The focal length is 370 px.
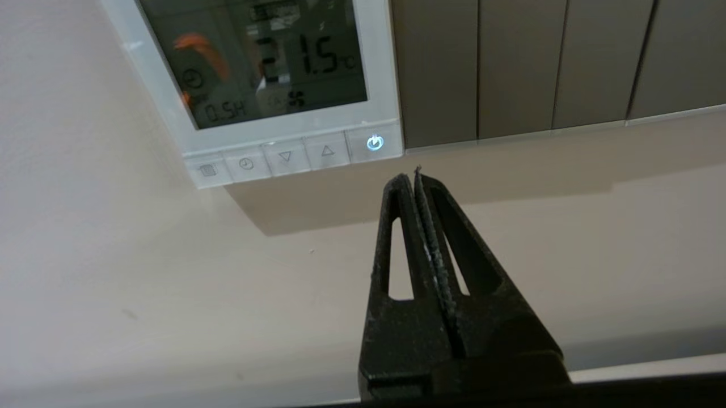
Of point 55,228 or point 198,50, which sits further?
point 55,228

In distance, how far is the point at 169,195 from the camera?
158 mm

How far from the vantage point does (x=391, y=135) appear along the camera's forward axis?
128 millimetres

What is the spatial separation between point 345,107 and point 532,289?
16.0cm

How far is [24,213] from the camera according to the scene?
161mm

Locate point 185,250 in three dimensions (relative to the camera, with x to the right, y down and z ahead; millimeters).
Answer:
(-88, 22, 178)

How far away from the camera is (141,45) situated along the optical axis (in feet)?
0.349

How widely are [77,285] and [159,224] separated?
0.223 feet

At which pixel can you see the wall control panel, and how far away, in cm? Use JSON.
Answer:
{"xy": [273, 85], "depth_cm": 11.6}

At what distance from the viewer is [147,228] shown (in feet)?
0.554

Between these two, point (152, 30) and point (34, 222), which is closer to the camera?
point (152, 30)

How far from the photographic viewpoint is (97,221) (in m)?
0.165

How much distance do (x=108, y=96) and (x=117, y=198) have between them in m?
0.048

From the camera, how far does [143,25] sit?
0.339ft

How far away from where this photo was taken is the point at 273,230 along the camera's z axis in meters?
0.174

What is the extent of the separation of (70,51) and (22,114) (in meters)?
0.035

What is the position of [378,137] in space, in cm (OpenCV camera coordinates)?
(0.5, -2.4, 12.8)

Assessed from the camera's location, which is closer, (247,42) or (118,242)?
(247,42)
